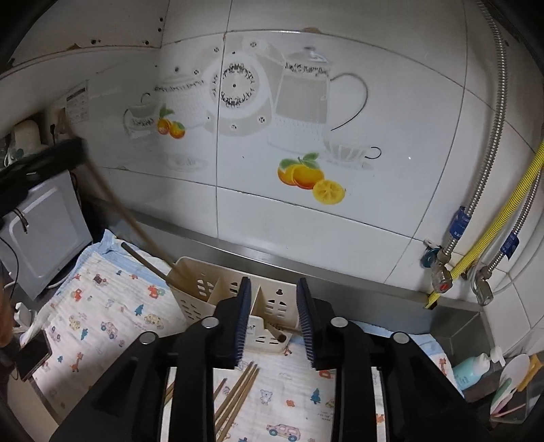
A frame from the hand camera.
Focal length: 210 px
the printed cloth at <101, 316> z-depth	31.1 cm
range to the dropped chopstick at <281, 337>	30.0 cm
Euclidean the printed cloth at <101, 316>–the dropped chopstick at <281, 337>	38.1 cm
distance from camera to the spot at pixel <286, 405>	25.2 cm
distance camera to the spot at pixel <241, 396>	25.8 cm
